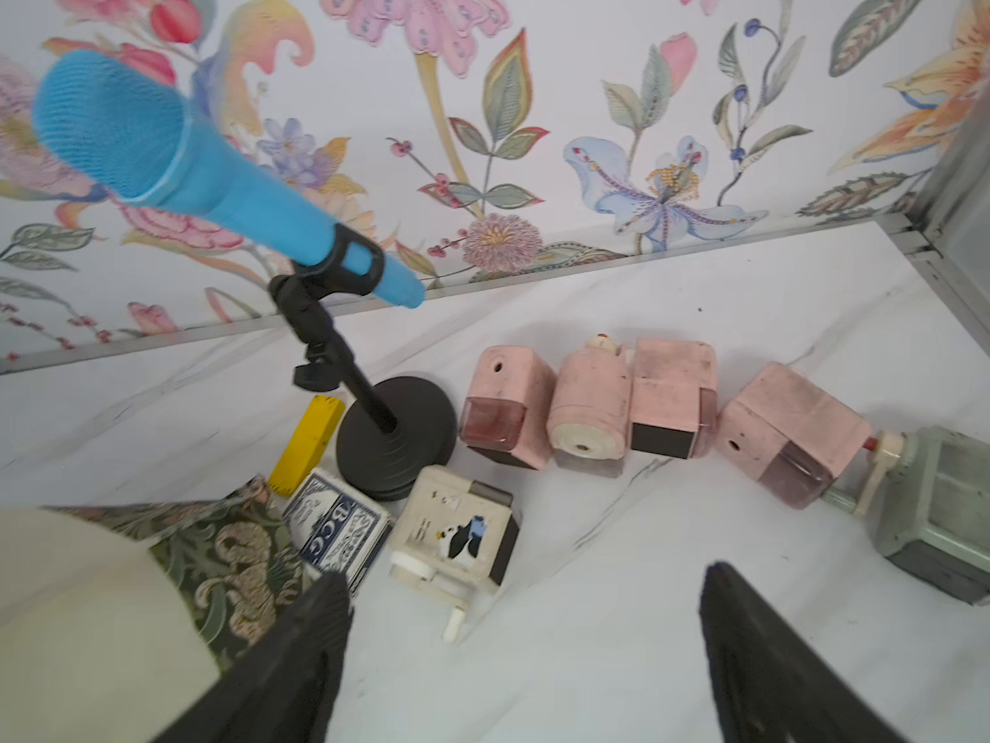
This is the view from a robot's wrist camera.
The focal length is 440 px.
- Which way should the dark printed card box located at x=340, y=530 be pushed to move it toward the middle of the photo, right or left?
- Right
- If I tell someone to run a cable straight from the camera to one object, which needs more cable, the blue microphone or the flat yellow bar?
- The flat yellow bar
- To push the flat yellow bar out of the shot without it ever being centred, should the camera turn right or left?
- Right
